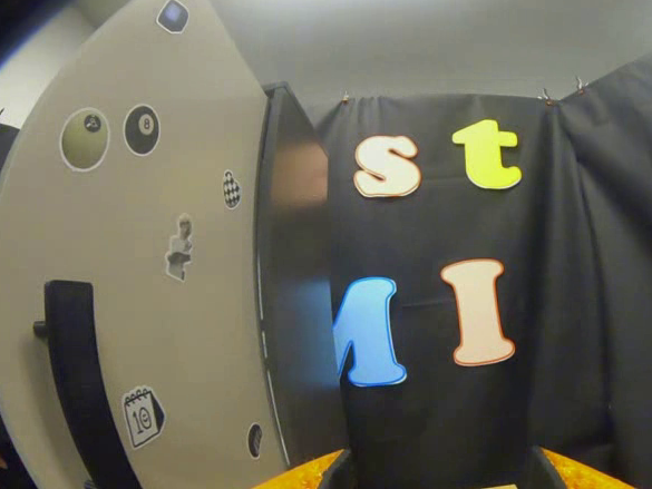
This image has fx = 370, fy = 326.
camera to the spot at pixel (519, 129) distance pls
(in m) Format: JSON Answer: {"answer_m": 0.985}
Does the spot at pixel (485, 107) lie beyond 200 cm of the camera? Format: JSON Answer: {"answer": false}
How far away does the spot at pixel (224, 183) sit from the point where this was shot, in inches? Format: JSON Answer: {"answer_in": 15.7}
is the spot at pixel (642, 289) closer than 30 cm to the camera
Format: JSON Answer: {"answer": false}
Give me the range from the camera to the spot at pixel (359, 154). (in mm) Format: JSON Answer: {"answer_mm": 1067}
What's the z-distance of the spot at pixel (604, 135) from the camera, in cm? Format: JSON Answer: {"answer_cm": 71.6}
